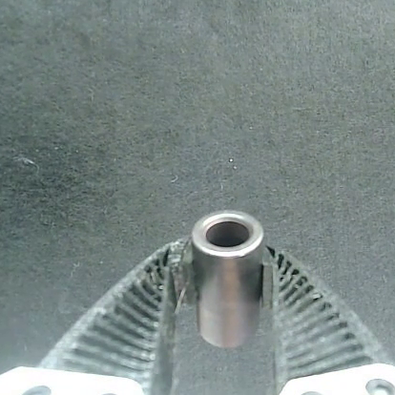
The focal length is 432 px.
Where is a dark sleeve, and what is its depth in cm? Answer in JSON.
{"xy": [226, 296], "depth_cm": 11.9}
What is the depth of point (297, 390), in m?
0.075
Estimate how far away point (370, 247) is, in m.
0.246
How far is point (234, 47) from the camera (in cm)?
23.4
